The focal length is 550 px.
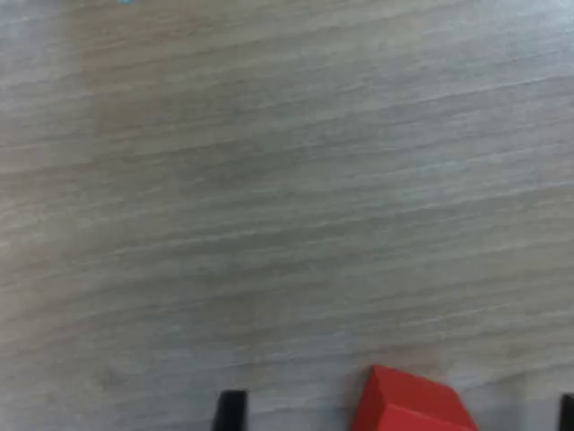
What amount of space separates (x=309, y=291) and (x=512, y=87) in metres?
0.080

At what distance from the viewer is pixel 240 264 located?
0.528 feet

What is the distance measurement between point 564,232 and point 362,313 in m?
0.062

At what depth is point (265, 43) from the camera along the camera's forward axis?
0.150 meters

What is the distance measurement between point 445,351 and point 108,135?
0.382 feet

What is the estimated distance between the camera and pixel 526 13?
0.486ft

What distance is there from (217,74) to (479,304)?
100mm

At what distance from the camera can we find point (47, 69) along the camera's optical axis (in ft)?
0.500

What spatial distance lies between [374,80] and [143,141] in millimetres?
67

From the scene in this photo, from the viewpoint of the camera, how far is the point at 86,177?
15.7 cm

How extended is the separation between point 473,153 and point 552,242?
0.114ft

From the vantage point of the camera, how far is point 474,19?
0.149 meters

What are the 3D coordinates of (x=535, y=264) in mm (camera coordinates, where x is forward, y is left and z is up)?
(159, -72, -14)

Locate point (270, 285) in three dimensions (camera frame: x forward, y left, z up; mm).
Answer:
(162, 5, -20)

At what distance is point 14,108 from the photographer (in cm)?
15.4

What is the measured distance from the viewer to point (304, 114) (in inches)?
6.04

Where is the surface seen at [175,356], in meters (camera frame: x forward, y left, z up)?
(0.166, 0.033, -0.042)

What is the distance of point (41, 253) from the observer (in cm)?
16.1
